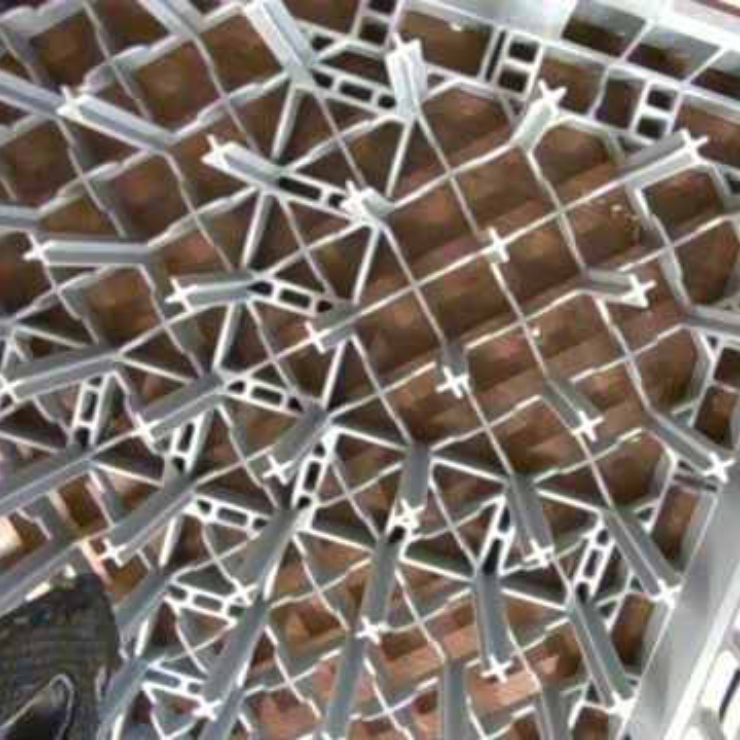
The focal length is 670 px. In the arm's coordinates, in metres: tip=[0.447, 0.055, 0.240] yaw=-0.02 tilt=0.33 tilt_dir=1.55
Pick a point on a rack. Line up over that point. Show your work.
Rack: pixel (403, 368)
Going straight down, the gripper lands at: (443, 381)
Offset right in the image ≈ -0.020 m
Offset up in the image ≈ 0.004 m
Image right, in the arm's axes = (cos(yaw), sin(yaw)) = (cos(-0.02), sin(-0.02)) = (1.000, -0.020)
Image up, in the arm's axes = (-sin(yaw), cos(yaw)) = (0.020, 1.000)
Move = offset right · image right + offset up · image up = -0.020 · (1.000, -0.020) + 0.004 · (0.020, 1.000) = (-0.020, 0.004) m
New position = tip + move = (0.447, 0.055) + (-0.020, 0.004) = (0.427, 0.059) m
Length of the move = √((-0.020)² + 0.004²) = 0.02040 m
Lined up to begin with (within 0.02 m)? 0.02040 ≥ 0.02, so no
